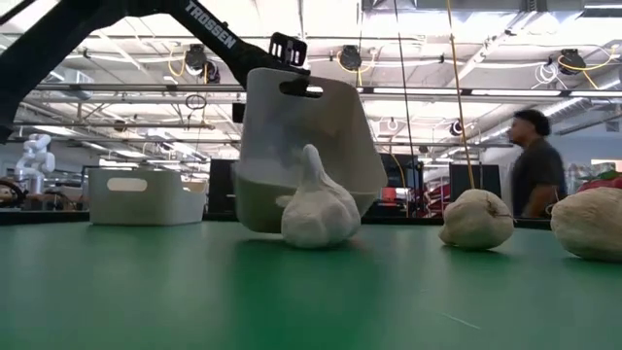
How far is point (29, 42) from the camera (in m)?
0.409
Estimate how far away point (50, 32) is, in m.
0.420
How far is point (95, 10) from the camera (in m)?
0.441
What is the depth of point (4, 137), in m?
0.423
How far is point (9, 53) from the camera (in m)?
0.399
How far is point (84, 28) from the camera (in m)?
0.452
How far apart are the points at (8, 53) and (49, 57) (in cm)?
4.0
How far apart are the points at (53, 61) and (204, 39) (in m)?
0.211
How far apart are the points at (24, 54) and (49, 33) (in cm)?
4.1
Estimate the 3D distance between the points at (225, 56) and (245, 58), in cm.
3.9
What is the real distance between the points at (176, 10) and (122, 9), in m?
0.080
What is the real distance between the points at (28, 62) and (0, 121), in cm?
8.2
